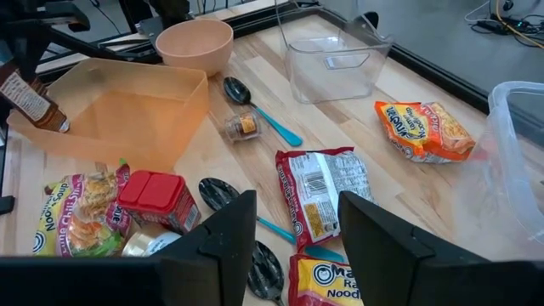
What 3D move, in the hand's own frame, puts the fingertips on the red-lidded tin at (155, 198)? left by 132 millimetres, down by 89 millimetres, forward by 158 millimetres
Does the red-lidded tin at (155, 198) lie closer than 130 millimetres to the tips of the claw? no
